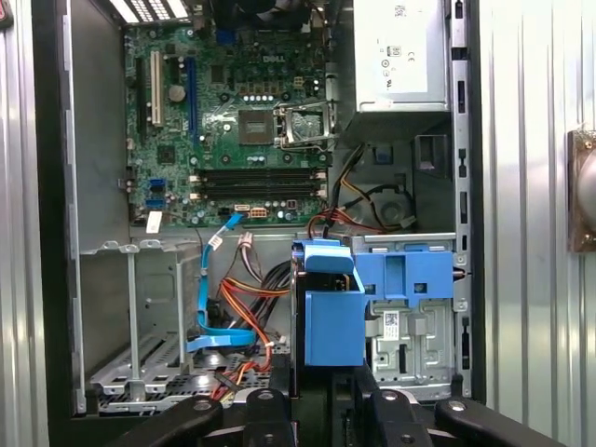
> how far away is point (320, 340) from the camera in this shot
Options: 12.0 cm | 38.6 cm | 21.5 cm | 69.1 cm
12.0 cm
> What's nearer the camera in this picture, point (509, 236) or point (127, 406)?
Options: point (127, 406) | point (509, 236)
point (127, 406)
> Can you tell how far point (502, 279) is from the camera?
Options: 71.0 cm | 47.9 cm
47.9 cm
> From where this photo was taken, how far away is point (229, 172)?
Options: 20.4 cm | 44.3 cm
44.3 cm
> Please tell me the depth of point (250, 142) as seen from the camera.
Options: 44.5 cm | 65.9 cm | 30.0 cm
44.5 cm
